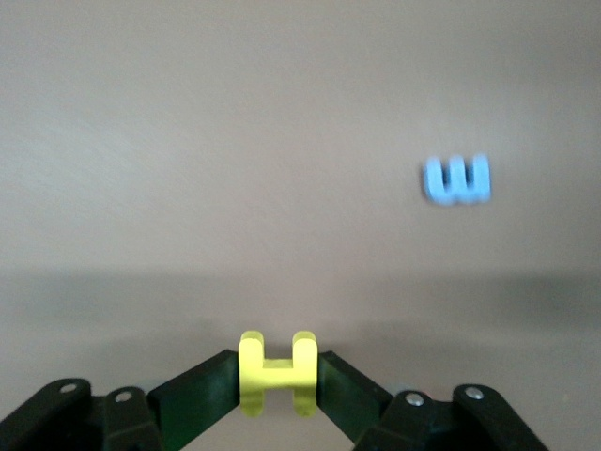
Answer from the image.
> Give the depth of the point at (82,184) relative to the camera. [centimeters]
around 22.3 cm
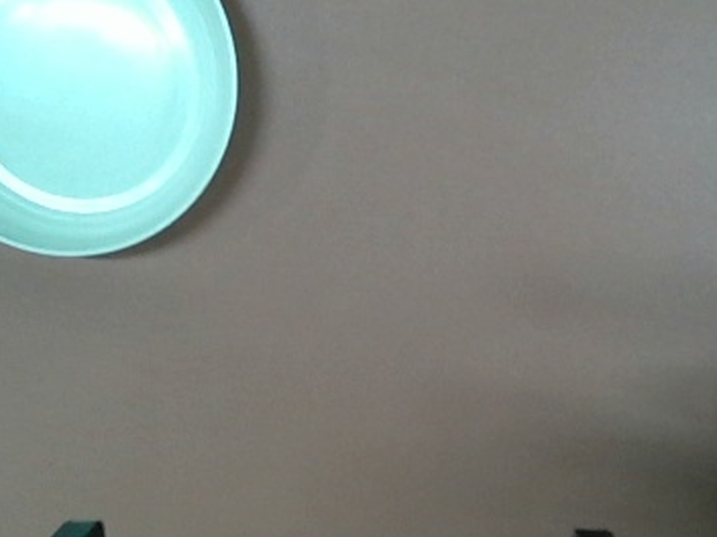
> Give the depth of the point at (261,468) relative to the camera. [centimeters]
around 49.8 cm
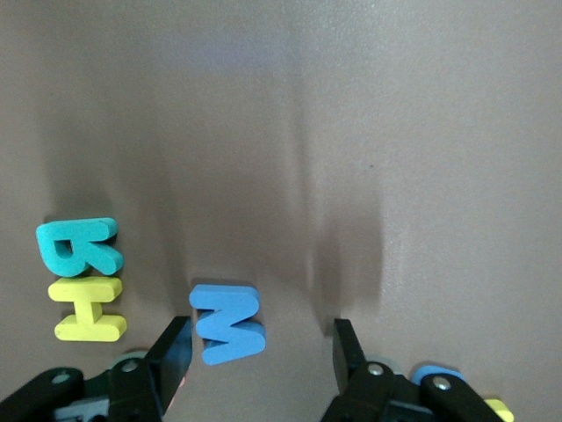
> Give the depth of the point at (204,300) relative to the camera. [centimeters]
around 15.5 cm
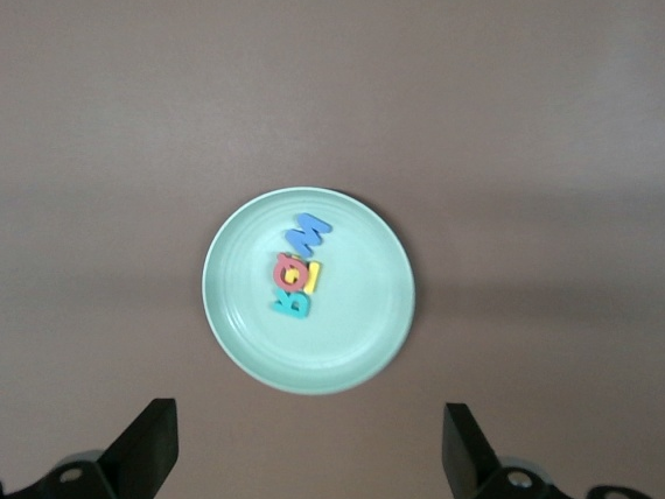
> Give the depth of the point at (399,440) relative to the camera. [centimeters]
around 46.4 cm
